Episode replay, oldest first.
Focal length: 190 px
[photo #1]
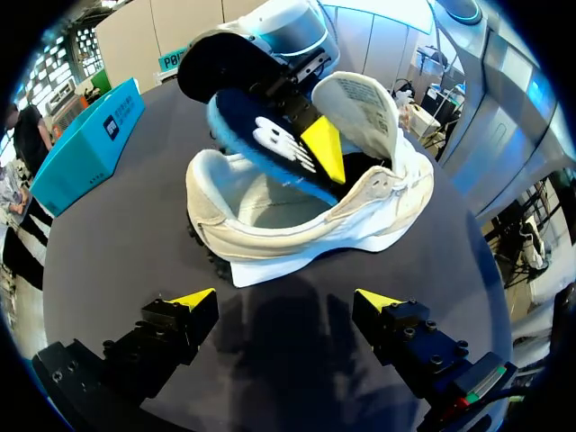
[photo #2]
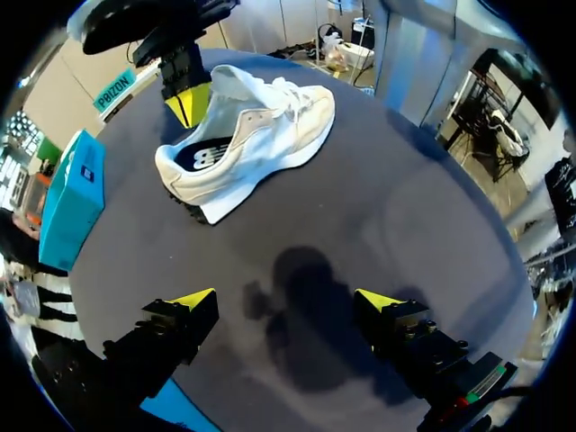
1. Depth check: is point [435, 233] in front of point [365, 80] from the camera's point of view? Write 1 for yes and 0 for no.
1
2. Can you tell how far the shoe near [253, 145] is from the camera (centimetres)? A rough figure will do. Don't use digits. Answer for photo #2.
Twenty centimetres.
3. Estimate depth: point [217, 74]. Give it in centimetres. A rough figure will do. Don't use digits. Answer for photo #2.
Sixteen centimetres.
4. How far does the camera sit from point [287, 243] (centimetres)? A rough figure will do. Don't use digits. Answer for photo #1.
Twelve centimetres.
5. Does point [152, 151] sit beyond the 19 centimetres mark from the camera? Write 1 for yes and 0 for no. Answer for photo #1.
1
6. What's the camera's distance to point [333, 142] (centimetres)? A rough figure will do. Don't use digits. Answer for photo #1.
Eleven centimetres.
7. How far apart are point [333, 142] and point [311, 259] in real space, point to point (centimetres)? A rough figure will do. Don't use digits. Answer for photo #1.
Eleven centimetres.
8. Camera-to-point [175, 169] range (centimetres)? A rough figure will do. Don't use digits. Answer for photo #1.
Twenty-six centimetres.
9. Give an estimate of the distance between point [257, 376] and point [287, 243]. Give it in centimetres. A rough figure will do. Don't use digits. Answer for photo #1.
Fourteen centimetres.
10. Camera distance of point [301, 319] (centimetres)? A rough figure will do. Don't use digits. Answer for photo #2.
Twenty-one centimetres.
